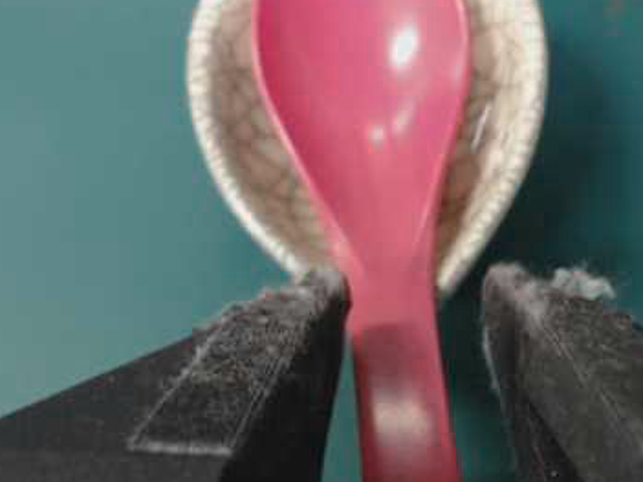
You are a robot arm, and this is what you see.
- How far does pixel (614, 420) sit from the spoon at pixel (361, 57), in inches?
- Around 5.1 in, point to point.
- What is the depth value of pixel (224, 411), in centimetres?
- 11.6 cm, roughly.
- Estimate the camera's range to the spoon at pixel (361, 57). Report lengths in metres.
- I'd estimate 0.229 m.
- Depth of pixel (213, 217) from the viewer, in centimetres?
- 24.1 cm.
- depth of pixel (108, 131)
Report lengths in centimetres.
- Close to 25.7 cm.
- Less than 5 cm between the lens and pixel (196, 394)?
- no
